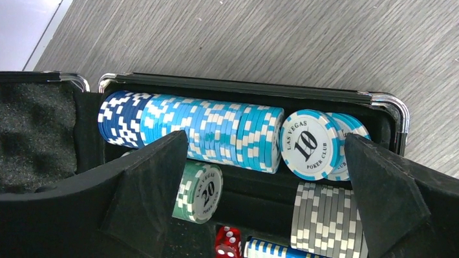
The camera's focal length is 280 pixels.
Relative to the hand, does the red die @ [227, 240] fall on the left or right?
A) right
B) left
B
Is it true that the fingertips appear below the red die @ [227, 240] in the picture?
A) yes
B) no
B
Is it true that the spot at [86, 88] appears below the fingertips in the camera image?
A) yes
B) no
B
